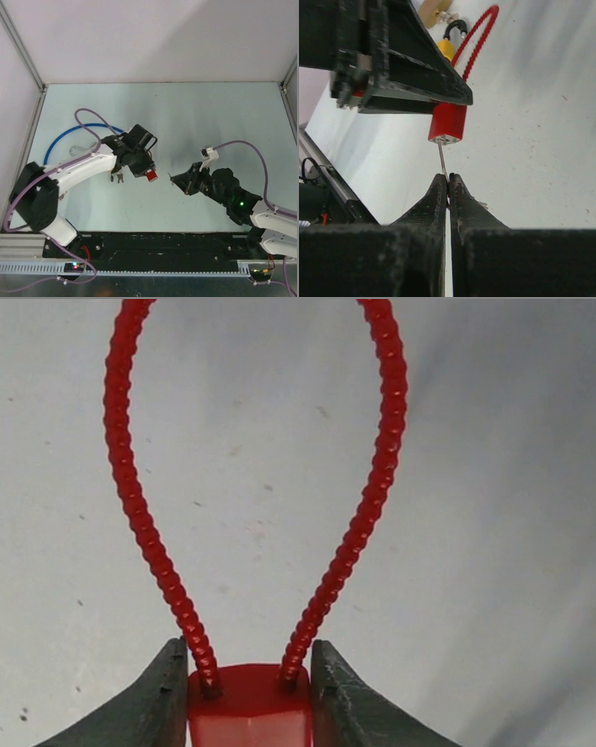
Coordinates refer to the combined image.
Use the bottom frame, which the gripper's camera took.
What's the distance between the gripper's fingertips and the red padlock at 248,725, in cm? 1.8 cm
